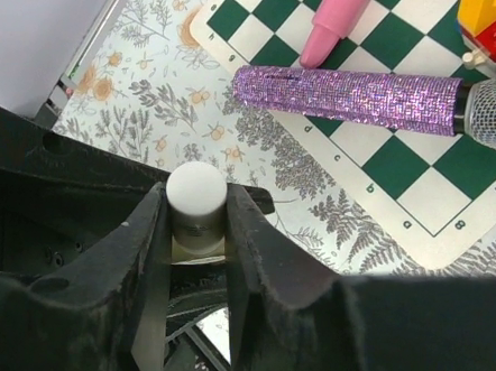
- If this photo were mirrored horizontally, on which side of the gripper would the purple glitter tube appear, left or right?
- left
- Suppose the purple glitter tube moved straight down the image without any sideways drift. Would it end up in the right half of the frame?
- yes
